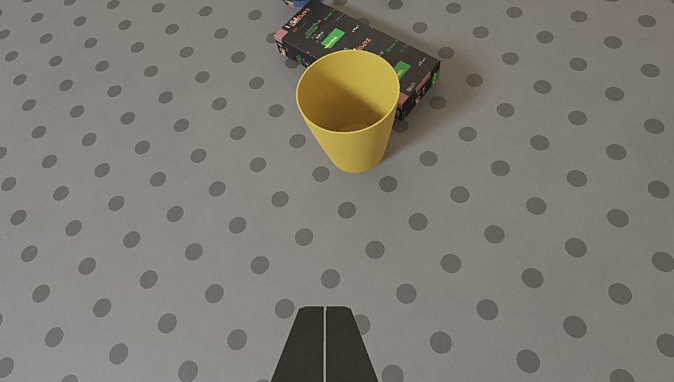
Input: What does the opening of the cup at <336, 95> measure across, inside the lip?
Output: 8 centimetres
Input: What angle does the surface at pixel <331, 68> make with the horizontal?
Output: 83°
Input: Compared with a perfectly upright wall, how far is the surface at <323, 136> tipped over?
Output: 8°
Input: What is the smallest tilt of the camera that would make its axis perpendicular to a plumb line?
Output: 63°
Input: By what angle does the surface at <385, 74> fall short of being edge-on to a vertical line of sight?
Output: 7°
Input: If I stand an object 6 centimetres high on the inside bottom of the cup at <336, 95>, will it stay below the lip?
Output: yes
